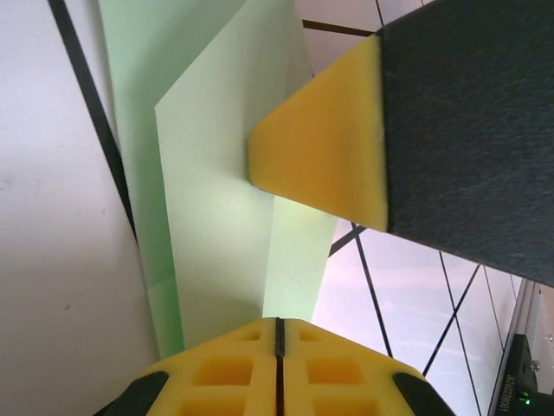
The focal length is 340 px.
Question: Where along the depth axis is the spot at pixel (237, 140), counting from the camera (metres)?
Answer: 0.093 metres.

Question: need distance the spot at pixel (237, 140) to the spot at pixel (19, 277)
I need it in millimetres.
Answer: 58 millimetres.

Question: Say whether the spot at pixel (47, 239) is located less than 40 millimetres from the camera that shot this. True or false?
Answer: False.

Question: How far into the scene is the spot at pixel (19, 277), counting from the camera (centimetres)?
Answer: 7.0 centimetres.

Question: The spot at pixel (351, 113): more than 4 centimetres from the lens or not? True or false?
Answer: True.

